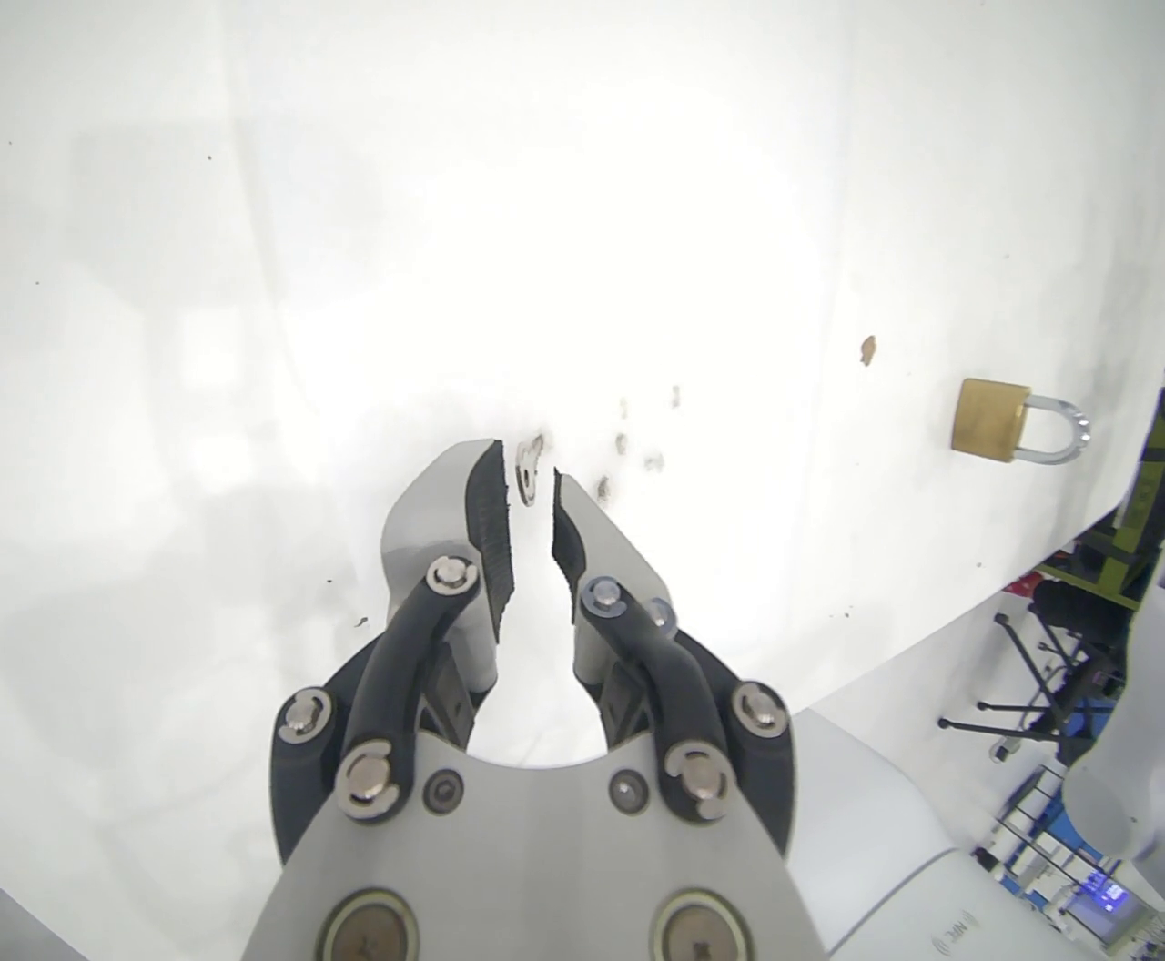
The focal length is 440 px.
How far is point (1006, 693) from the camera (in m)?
2.567
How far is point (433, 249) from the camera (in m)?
0.124
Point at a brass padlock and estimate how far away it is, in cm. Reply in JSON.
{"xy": [992, 420], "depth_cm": 23.7}
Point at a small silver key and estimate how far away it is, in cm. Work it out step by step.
Pixel: (529, 468)
Edge pixels: (521, 499), (531, 438)
Apparent size = sqrt((531 - 521)**2 + (499 - 438)**2) = 62 px
Physical size ~ 2.2 cm
Distance from the camera = focal length * physical size / apparent size = 440 * 2.2 / 62 = 15.6 cm
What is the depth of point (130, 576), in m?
0.123
